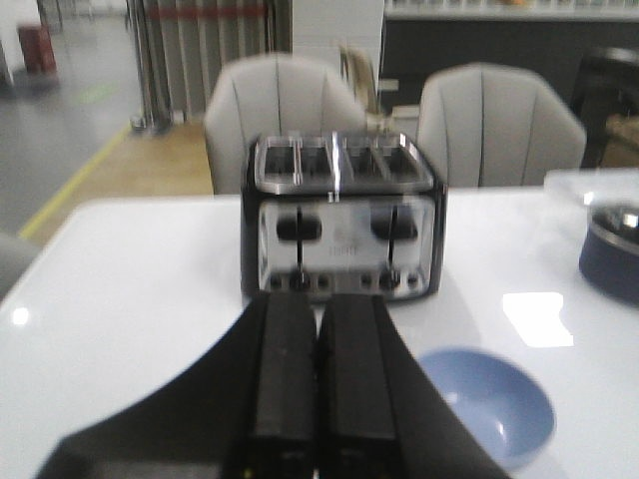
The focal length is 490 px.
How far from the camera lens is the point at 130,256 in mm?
762

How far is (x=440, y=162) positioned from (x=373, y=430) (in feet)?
4.627

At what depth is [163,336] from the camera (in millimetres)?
601

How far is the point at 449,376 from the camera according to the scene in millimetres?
512

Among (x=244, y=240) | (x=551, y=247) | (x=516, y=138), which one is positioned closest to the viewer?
(x=244, y=240)

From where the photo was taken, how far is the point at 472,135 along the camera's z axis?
147.5cm

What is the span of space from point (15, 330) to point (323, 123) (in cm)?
114.2

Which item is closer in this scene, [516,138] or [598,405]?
[598,405]

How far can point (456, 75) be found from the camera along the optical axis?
57.09 inches

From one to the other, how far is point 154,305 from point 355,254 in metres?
0.279

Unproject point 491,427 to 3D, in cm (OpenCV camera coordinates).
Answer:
(16.8, 20.6, 48.3)

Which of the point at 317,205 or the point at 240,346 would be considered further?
the point at 317,205

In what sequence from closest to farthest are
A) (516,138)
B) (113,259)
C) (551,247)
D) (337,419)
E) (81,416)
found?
1. (337,419)
2. (81,416)
3. (113,259)
4. (551,247)
5. (516,138)

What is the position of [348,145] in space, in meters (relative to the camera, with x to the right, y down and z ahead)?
(0.043, -0.108, 0.735)

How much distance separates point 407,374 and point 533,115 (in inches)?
60.34

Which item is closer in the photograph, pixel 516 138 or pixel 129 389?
pixel 129 389

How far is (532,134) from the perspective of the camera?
1.459m

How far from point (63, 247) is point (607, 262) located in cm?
80.6

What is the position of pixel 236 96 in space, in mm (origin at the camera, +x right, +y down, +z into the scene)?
(-262, -376, 1525)

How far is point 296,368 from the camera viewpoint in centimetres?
8.6

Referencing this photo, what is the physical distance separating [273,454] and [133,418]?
0.065 feet

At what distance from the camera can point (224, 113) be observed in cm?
146.0

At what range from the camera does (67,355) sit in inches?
22.49
